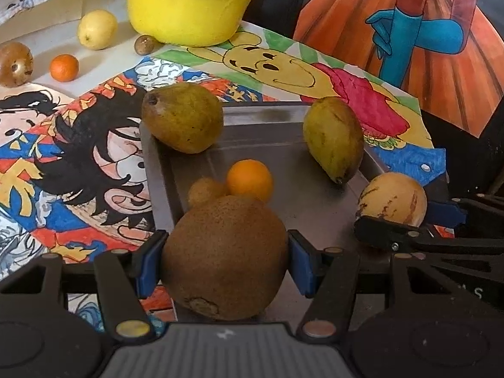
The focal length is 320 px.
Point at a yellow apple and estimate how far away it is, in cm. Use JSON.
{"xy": [96, 29], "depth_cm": 35.6}
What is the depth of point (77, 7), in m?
0.388
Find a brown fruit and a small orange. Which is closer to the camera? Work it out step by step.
Brown fruit: at (224, 255), depth ≈ 11.3 cm
Small orange: at (248, 178), depth ≈ 20.5 cm
Depths: 11.3 < 20.5
Answer: brown fruit
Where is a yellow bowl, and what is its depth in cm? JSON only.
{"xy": [181, 16], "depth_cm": 37.1}
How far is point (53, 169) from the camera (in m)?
0.208
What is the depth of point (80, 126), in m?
0.253
